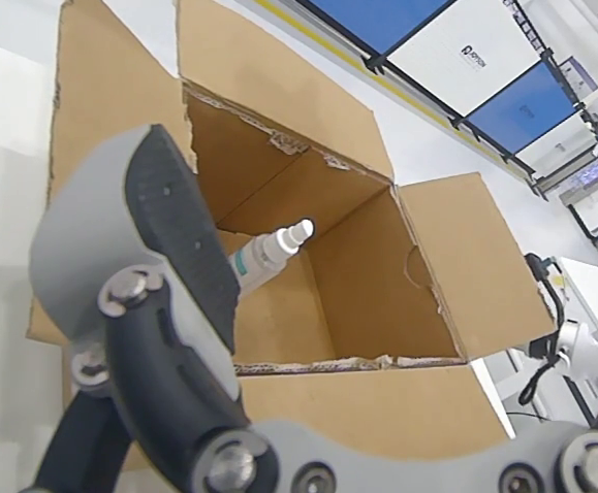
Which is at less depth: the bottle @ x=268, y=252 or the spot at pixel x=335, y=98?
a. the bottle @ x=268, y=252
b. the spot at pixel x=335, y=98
a.
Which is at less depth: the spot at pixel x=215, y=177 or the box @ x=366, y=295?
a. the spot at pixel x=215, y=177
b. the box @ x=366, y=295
a.
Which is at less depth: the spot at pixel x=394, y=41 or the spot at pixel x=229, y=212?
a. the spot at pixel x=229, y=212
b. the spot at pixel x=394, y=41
a.
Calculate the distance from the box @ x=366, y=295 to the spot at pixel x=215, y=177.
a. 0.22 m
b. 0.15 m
a.
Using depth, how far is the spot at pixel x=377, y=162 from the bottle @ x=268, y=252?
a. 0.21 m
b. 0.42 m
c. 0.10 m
a.
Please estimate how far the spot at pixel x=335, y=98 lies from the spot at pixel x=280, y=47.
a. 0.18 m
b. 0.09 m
b.
